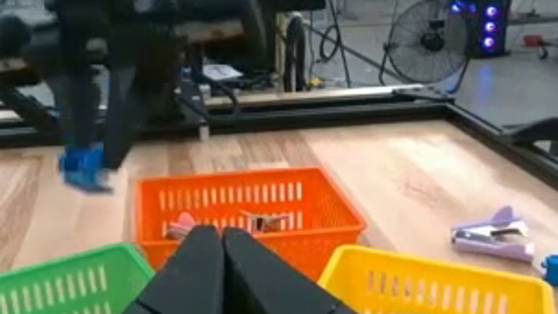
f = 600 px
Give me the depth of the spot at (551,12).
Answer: It's about 443.3 centimetres away.
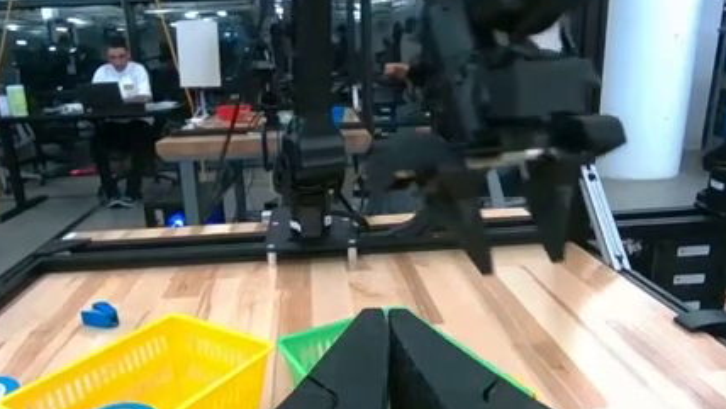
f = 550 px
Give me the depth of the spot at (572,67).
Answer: It's about 35.4 centimetres away.
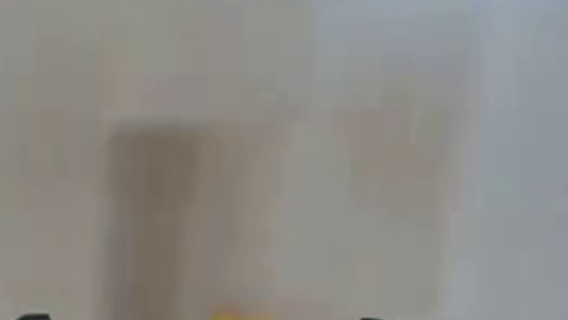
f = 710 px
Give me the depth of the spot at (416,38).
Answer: It's about 17.8 centimetres away.
